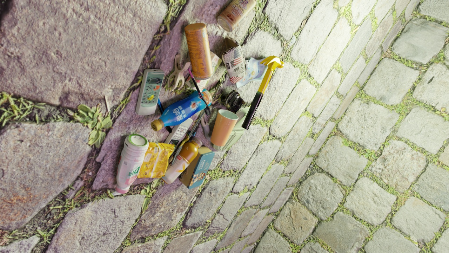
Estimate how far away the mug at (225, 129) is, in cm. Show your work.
Edges: (229, 110), (217, 146)
Actual span across the line of sight: about 13.7 cm
Apparent span = sqrt((229 - 217)^2 + (146 - 110)^2) = 38 px
Focal length: about 320 px
Distance from the camera = focal length * actual span / apparent span = 320 * 13.7 / 38 = 115.4 cm
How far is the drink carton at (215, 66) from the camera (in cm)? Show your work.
Edges: (218, 56), (191, 88)
Actual span across the line of sight: about 12.6 cm
Apparent span = sqrt((218 - 191)^2 + (88 - 56)^2) = 42 px
Distance from the camera = focal length * actual span / apparent span = 320 * 12.6 / 42 = 96.0 cm
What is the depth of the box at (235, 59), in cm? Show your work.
Edges: (225, 36), (241, 79)
Actual span across the line of sight: about 14.5 cm
Apparent span = sqrt((241 - 225)^2 + (79 - 36)^2) = 46 px
Distance from the camera = focal length * actual span / apparent span = 320 * 14.5 / 46 = 100.9 cm
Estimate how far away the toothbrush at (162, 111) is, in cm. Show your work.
Edges: (157, 100), (171, 133)
Actual span across the line of sight: about 10.6 cm
Apparent span = sqrt((171 - 157)^2 + (133 - 100)^2) = 36 px
Distance from the camera = focal length * actual span / apparent span = 320 * 10.6 / 36 = 94.2 cm
